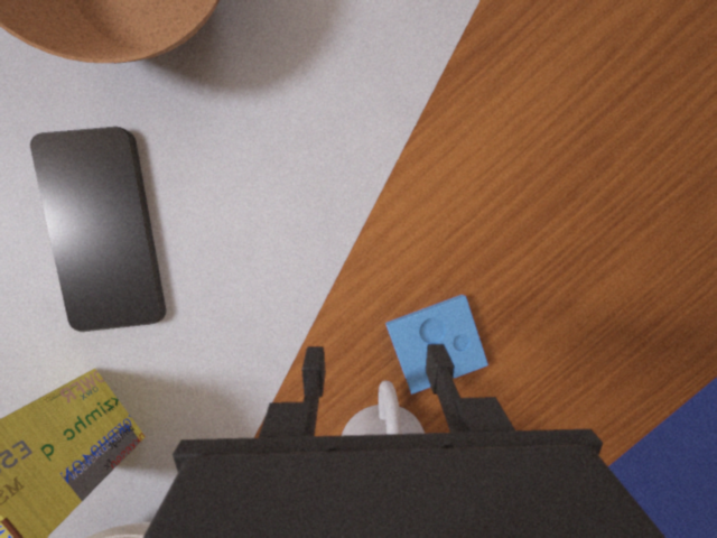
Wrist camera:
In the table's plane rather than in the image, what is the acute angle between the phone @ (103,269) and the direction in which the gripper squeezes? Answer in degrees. 85
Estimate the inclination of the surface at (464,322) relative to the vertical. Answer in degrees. 90
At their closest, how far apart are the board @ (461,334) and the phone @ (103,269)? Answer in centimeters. 19
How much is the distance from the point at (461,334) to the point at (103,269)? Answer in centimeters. 30
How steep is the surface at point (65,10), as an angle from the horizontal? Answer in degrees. 52
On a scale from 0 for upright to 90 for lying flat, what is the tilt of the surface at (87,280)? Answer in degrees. 90
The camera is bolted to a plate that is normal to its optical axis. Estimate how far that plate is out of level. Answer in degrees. 7
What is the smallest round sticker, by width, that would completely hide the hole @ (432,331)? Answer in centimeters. 2
